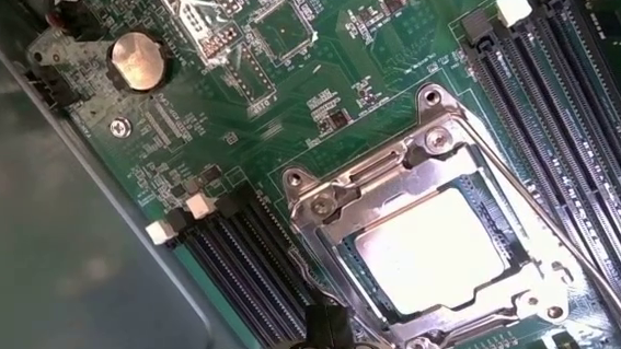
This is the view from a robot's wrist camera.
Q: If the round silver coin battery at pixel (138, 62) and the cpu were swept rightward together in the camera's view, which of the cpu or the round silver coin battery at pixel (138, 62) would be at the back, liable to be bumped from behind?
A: The round silver coin battery.
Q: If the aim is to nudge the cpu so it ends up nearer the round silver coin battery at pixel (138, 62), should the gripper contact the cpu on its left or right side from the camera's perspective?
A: Right.
